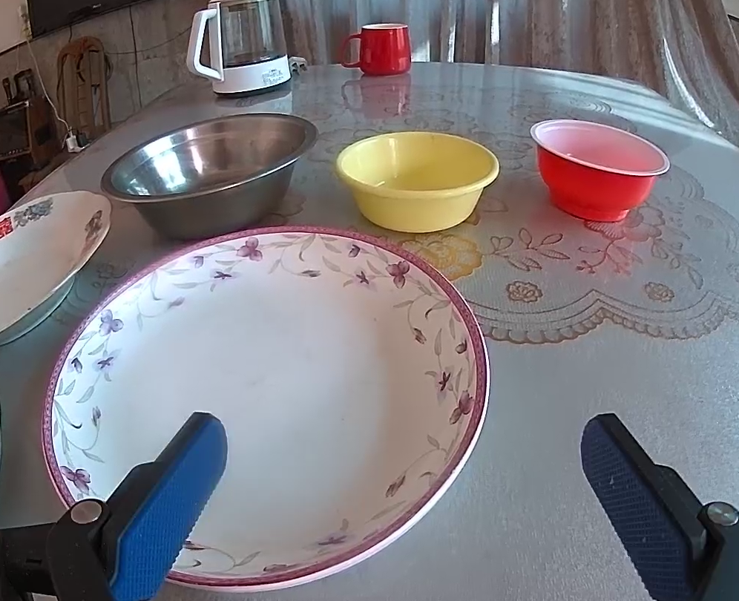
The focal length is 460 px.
Using depth, how far is the bench at <673, 360> from the spot at pixel <636, 521>? I need it in inches. Reply in plain English.
Answer: That's roughly 7.0 inches.
depth from camera for the steel bowl at <209, 174>
I need it in inches. Reply in plain English.
Answer: Somewhere near 14.8 inches.
Tell me: the spot at pixel <447, 544> or the bench at <673, 360>, which is nearer the camera? Reply in plain English.
Answer: The spot at pixel <447, 544>, by the look of it.
So how far away from us is the spot at pixel <206, 181> in this picture? I need it in inches. Reply in plain English.
Answer: I'd estimate 14.8 inches.
Depth of the spot at pixel <457, 332> from the viewer? I need it in inches. Reply in plain English.
Answer: Roughly 8.0 inches.
